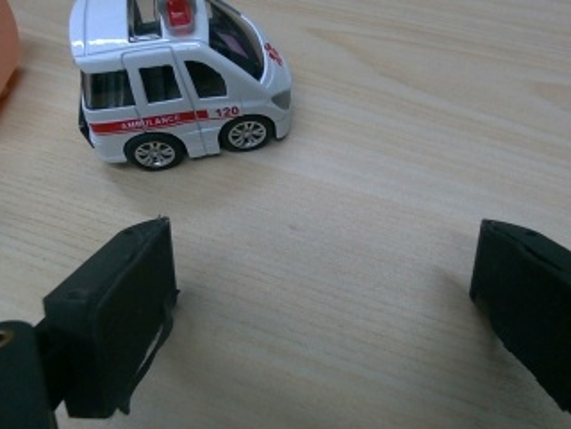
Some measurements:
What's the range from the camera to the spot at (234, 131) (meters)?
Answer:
0.118 m.
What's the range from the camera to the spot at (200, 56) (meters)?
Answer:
0.097 m.
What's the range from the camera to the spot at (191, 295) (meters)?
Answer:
0.103 m.
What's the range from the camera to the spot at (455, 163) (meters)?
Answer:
0.123 m.
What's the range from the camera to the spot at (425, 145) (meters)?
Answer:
0.127 m.
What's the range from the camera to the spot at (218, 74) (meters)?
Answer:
0.102 m.
